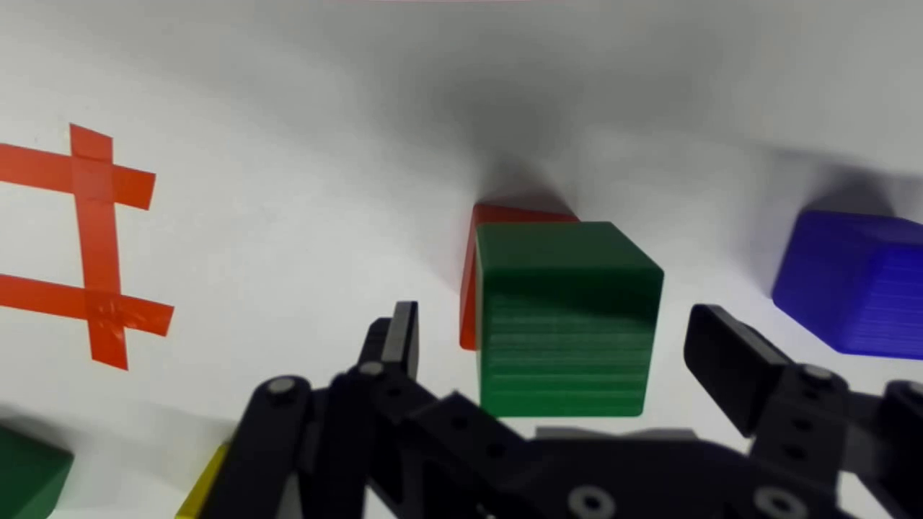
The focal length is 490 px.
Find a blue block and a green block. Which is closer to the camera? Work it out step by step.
Blue block: pixel (847, 290), depth ~ 19.8 cm
Green block: pixel (568, 280), depth ~ 13.4 cm
Comparison: 13.4 < 19.8
Closer: green block
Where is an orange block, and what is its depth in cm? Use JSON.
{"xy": [492, 211], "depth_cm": 22.5}
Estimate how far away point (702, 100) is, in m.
0.215
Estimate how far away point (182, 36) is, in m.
0.206
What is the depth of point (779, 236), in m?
0.236
